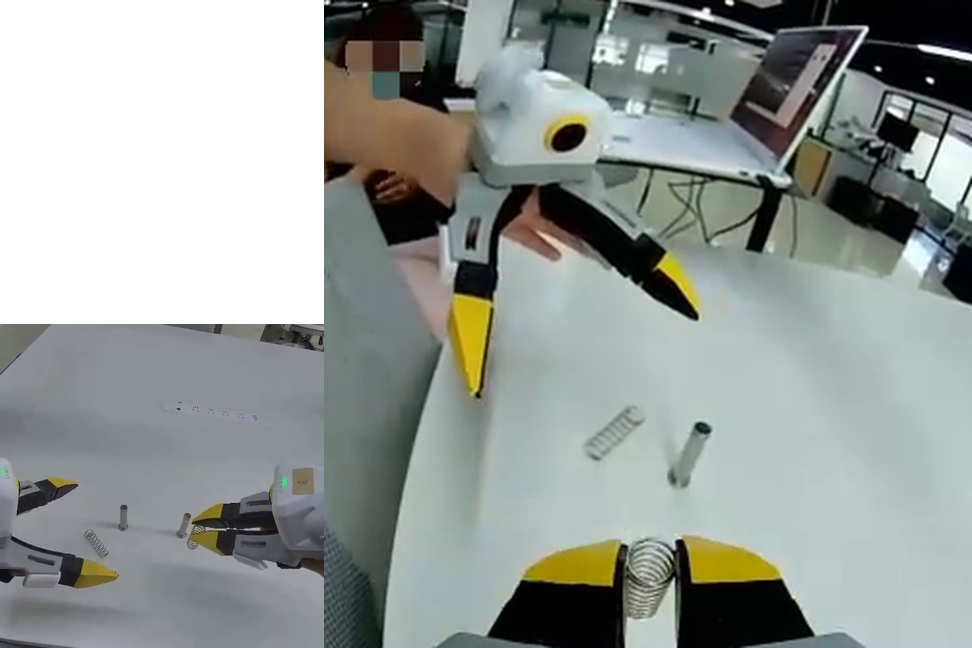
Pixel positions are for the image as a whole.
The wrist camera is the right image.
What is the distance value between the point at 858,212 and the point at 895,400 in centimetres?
463.8

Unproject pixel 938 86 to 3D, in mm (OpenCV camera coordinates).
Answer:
(4076, -3494, 3989)

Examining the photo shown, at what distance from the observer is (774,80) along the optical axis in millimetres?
585

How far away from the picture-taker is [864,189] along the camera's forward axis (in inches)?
162.71

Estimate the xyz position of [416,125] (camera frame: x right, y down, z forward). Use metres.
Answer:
(-0.165, -0.149, 0.238)

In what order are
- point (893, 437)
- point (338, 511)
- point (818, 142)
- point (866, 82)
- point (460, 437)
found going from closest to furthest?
point (338, 511) → point (460, 437) → point (893, 437) → point (818, 142) → point (866, 82)

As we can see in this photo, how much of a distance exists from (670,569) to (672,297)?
0.648 ft

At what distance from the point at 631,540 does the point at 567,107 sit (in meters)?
0.258

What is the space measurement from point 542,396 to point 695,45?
5.591 metres

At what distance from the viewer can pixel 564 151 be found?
0.227 meters

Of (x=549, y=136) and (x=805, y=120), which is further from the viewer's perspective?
(x=805, y=120)

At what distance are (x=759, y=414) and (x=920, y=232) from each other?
18.070 feet

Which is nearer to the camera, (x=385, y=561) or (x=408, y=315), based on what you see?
(x=385, y=561)

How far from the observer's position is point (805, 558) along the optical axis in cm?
23.8

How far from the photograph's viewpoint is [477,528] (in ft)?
0.694

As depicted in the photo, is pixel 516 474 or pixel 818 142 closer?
pixel 516 474

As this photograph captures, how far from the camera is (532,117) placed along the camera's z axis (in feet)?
0.646

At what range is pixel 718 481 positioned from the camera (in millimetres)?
282

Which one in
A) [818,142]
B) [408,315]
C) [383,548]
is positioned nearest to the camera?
[383,548]

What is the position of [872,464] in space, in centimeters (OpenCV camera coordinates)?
(21.0, 12.6, 32.5)

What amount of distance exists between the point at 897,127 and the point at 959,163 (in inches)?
55.01

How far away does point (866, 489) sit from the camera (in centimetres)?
29.9

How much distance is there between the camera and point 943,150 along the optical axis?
4259 millimetres
